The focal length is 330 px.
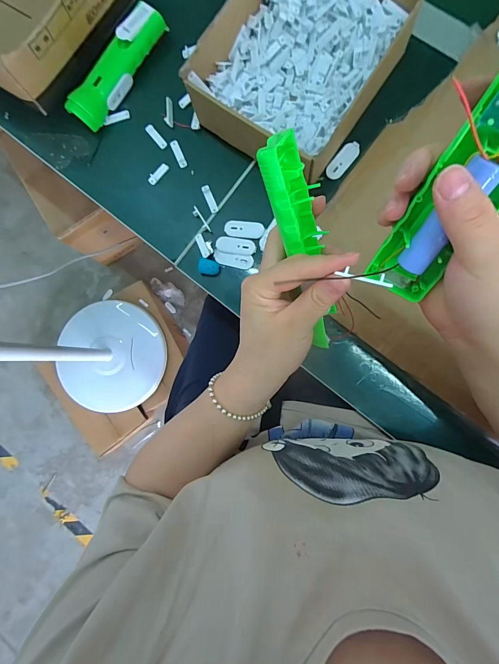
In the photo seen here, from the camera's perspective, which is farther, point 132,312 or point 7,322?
point 7,322

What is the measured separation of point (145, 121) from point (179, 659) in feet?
1.727

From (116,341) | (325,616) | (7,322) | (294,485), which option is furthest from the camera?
(7,322)

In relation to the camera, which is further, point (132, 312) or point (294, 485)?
point (132, 312)

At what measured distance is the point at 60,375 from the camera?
42.19 inches

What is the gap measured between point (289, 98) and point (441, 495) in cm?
44.7

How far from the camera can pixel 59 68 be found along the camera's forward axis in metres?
0.405

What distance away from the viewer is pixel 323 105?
0.390 meters

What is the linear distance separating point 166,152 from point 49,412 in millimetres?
1109

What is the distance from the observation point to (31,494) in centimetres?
120.1

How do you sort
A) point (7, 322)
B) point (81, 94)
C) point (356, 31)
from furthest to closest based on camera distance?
1. point (7, 322)
2. point (81, 94)
3. point (356, 31)

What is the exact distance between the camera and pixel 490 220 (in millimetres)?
161

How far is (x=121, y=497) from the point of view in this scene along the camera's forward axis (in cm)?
32.7

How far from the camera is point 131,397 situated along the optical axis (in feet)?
3.452

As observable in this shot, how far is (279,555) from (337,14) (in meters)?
0.534

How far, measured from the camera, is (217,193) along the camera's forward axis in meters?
0.417

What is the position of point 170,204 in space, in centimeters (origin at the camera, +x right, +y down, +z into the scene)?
(-10.2, -16.5, 42.7)

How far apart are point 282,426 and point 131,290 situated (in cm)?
89.3

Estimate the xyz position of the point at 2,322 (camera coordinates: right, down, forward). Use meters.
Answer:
(-0.954, -0.034, 1.269)

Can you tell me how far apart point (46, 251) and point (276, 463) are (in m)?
1.261

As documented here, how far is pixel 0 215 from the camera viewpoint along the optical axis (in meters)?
1.238

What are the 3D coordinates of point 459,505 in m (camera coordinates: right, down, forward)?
(0.144, 0.120, 0.224)

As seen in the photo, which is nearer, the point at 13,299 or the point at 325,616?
the point at 325,616
